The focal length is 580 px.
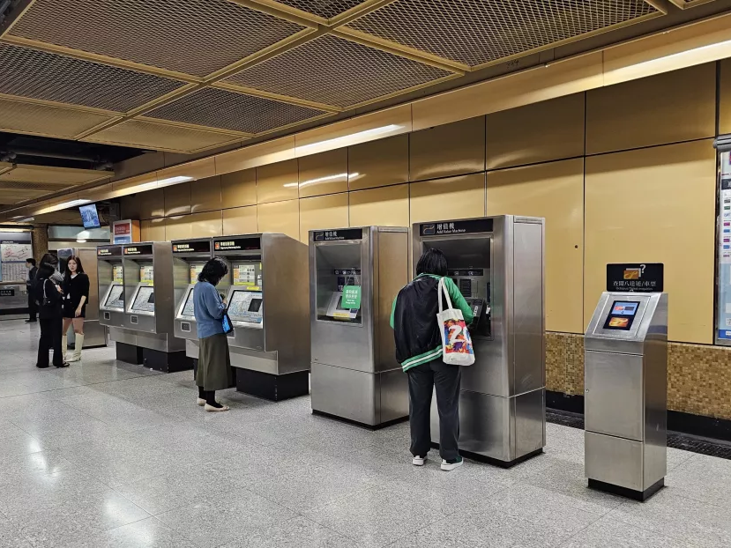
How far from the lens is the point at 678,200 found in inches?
188

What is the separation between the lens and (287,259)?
257 inches

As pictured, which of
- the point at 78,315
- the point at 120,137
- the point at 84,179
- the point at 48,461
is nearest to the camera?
the point at 48,461

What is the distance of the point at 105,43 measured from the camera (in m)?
3.87

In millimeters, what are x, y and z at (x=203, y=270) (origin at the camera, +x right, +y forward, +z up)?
(-1681, 6012, 32)

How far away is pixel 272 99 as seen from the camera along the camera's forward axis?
18.1ft

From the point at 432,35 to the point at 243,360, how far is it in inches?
170

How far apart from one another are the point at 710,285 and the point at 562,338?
139 centimetres

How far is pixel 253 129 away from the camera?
690 cm

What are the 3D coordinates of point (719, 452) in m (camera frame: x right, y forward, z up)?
(2.72, 4.42, -1.37)

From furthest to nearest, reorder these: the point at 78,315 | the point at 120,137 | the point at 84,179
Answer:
the point at 84,179, the point at 78,315, the point at 120,137

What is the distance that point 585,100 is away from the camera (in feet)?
17.5

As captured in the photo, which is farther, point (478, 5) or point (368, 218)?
point (368, 218)

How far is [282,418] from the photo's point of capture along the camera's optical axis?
5.74 meters

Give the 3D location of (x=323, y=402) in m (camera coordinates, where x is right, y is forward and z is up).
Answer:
(-0.42, 5.71, -1.27)

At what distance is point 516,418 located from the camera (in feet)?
14.2

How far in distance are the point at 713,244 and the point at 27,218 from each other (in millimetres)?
16461

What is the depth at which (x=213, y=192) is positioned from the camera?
10.3 metres

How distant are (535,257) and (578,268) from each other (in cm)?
114

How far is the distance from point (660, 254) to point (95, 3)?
14.9 ft

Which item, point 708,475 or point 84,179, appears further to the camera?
point 84,179

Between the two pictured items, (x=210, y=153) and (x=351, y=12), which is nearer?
(x=351, y=12)

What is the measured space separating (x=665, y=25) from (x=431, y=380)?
3250 mm
